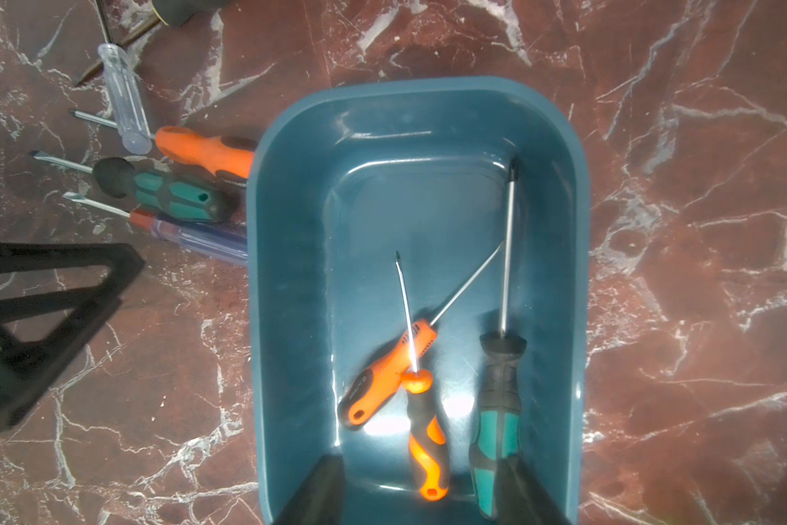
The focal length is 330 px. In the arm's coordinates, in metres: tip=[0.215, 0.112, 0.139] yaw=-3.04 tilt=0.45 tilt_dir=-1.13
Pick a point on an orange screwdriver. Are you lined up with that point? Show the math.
Orange screwdriver: at (375, 384)
Going straight down, the gripper lands at: (449, 358)
Offset right in the image ≈ -0.045 m
Offset up in the image ≈ -0.012 m
Image right, in the arm's axes = (cos(yaw), sin(yaw)) = (cos(-3.04), sin(-3.04)) = (-0.995, -0.101)
Image up, in the arm's axes = (-sin(yaw), cos(yaw)) = (0.101, -0.995)
Move = offset right * image right + offset up * image up = -0.045 * (-0.995, -0.101) + (-0.012) * (0.101, -0.995) = (0.044, 0.016) m
New position = tip + move = (0.215, 0.112) + (0.044, 0.016) = (0.259, 0.128) m
Distance to move = sqrt(0.044^2 + 0.016^2) = 0.047 m
Lined up (within 0.02 m)? 0.047 >= 0.02, so no
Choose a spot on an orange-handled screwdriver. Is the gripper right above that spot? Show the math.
Orange-handled screwdriver: at (224, 155)
Going straight down, the gripper lands at: (449, 358)
Offset right in the image ≈ -0.141 m
Offset up in the image ≈ 0.122 m
Image right, in the arm's axes = (cos(yaw), sin(yaw)) = (cos(-3.04), sin(-3.04)) = (-0.995, -0.101)
Image up, in the arm's axes = (-sin(yaw), cos(yaw)) = (0.101, -0.995)
Move = offset right * image right + offset up * image up = -0.141 * (-0.995, -0.101) + 0.122 * (0.101, -0.995) = (0.153, -0.107) m
New position = tip + move = (0.215, 0.112) + (0.153, -0.107) = (0.368, 0.005) m
Distance to move = sqrt(0.153^2 + (-0.107)^2) = 0.187 m
Lined up (within 0.02 m)? 0.187 >= 0.02, so no
